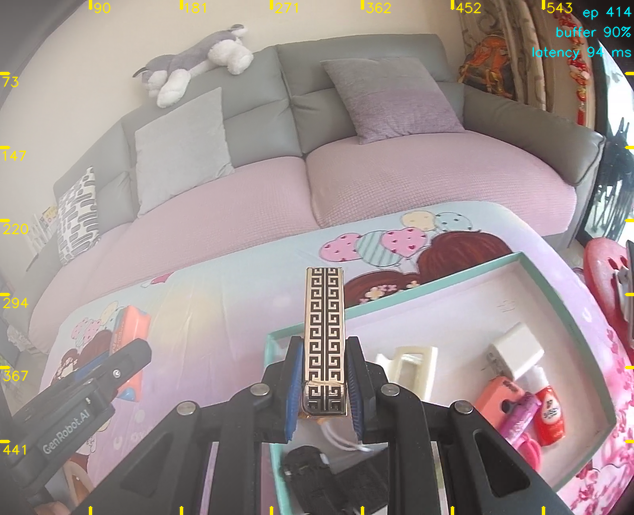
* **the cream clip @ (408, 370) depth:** 0.17 m
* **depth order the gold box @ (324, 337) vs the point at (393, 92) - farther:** the point at (393, 92)
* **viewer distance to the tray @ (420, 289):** 0.21 m
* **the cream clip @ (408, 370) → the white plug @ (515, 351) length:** 0.10 m
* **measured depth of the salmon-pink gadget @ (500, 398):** 0.13 m
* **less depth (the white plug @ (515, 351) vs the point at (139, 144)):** the white plug @ (515, 351)
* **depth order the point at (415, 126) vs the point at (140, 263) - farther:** the point at (415, 126)
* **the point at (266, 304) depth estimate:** 0.28 m
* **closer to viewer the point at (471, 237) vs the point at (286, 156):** the point at (471, 237)
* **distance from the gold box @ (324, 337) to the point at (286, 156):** 0.85 m
